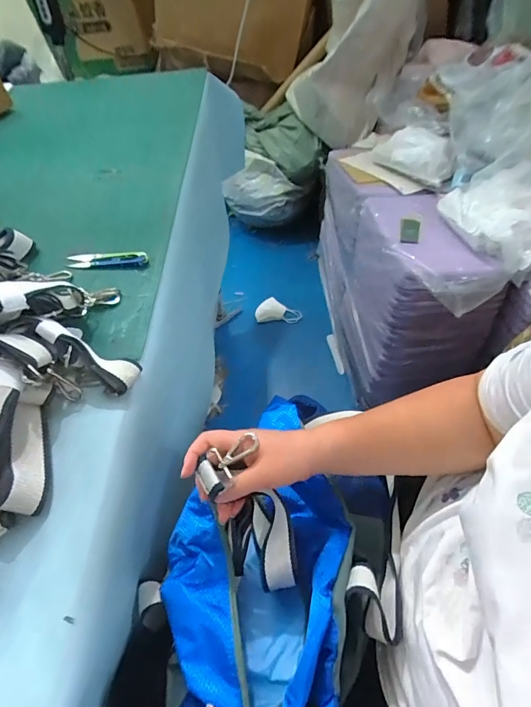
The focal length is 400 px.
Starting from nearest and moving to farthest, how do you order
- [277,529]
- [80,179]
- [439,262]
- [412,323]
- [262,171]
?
[277,529], [80,179], [439,262], [412,323], [262,171]

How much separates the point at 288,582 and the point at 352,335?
845 mm

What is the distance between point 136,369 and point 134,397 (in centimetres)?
3.1

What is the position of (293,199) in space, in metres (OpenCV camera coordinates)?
(0.110, -0.595, 1.547)

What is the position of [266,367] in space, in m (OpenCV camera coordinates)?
(0.003, 0.044, 1.279)

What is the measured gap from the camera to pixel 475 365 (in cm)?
104.9

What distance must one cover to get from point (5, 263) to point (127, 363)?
0.197 metres

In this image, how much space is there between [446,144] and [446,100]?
12.4cm

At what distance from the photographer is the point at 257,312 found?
1450mm

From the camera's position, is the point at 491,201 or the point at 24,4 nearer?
the point at 491,201

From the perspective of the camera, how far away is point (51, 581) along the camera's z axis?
0.323 meters

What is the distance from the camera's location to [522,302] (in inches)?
33.77

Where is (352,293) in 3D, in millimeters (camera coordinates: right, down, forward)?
(243, -168, 1119)

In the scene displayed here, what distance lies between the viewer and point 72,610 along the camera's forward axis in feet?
1.033

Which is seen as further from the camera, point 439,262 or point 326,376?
point 326,376

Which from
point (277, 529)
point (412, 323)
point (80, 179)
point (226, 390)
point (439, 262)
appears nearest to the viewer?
point (277, 529)

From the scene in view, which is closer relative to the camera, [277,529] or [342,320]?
[277,529]

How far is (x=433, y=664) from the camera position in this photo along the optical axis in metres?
0.315

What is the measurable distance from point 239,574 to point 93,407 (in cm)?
25.1

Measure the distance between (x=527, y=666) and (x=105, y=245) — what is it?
61.1cm

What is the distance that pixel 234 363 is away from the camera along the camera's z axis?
124.5 cm

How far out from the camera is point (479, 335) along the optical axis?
97.8 centimetres

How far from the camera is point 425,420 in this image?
1.362ft
